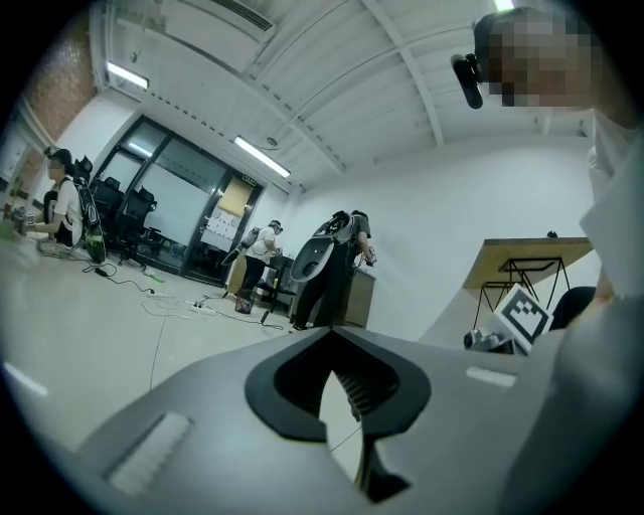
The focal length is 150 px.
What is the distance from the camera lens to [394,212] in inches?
71.33

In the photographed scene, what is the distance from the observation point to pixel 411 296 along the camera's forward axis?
1.37 metres

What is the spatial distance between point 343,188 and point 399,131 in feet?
4.40

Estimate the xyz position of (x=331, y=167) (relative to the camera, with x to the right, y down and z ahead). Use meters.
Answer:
(0.108, -1.658, 2.642)

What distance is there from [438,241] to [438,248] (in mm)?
80

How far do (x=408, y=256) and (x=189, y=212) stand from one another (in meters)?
3.75

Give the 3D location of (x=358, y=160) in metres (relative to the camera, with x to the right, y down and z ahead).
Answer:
(0.616, -1.777, 2.551)

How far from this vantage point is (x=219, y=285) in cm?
272.4

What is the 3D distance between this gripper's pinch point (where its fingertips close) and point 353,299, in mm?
1318

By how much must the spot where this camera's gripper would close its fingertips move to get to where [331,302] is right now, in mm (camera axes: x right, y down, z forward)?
(41, 354, 1153)

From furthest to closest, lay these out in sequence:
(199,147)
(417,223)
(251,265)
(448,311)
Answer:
(199,147) > (251,265) > (417,223) > (448,311)

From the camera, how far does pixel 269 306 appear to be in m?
2.46

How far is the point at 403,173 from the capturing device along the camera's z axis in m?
1.92

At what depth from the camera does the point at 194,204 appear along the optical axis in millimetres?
2400

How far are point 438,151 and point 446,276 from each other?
1.81m

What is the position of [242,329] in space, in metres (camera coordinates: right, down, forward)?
(-0.652, 0.582, 1.025)

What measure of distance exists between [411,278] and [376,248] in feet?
1.80

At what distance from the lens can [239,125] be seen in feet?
6.92

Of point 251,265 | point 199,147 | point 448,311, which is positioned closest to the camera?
point 448,311

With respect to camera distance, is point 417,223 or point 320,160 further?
point 320,160

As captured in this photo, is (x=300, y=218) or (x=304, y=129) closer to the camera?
(x=304, y=129)

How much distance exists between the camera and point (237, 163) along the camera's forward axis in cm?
285.3

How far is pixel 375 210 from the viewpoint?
2012 mm

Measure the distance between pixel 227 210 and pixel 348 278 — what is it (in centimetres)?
303.8

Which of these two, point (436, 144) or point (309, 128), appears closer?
point (436, 144)

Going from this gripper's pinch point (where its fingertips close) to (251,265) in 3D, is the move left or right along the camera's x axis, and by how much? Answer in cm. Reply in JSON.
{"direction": "left", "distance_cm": 105.0}

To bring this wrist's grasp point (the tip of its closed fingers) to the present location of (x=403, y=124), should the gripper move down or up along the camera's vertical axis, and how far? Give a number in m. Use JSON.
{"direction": "up", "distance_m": 1.948}
